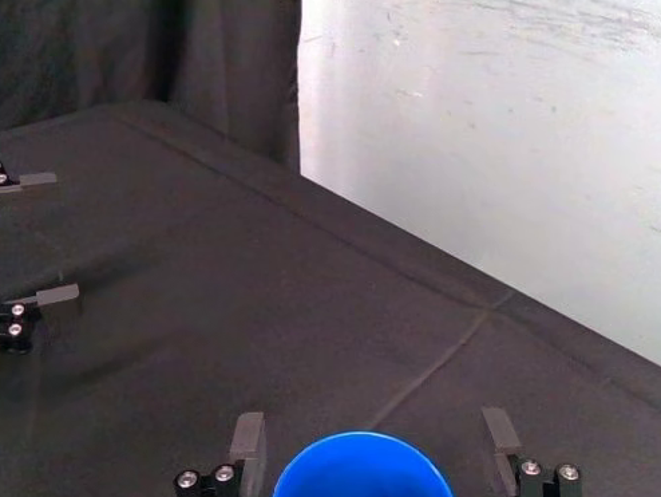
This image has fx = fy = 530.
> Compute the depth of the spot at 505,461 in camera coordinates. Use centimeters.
approximately 15 cm
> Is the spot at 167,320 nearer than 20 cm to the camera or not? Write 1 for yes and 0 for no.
0
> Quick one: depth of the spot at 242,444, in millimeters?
approximately 160 mm
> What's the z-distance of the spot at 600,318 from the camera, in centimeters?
approximately 67 cm
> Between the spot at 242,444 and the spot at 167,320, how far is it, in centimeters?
approximately 24 cm
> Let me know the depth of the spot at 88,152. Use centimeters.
approximately 61 cm
